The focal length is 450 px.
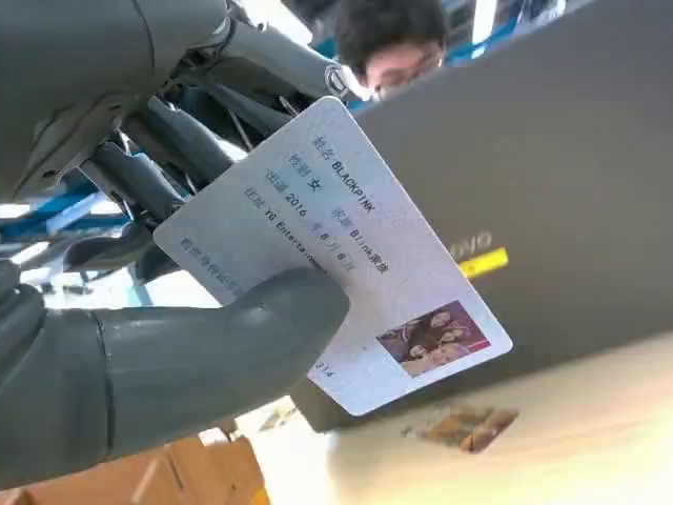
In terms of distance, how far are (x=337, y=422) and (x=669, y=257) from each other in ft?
0.942

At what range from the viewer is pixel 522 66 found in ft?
0.900

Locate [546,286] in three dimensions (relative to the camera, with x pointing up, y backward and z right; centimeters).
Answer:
(-2.5, -33.6, 15.4)

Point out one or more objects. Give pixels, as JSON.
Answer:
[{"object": "card", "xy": [333, 254]}]

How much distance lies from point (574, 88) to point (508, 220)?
0.297 ft

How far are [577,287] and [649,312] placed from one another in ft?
0.192

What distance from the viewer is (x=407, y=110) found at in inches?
11.38

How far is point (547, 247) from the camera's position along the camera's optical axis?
1.059ft

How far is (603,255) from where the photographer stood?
32.2 cm

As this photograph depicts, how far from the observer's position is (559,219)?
314 millimetres

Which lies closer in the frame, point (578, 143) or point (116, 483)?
point (116, 483)

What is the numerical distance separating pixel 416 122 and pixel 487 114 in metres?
0.044

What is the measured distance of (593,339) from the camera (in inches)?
13.81

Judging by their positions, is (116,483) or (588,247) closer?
(116,483)

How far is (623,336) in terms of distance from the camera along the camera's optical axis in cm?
34.8

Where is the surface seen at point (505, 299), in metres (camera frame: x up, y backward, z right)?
(-0.035, -0.343, 0.127)

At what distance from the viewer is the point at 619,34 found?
0.264 metres
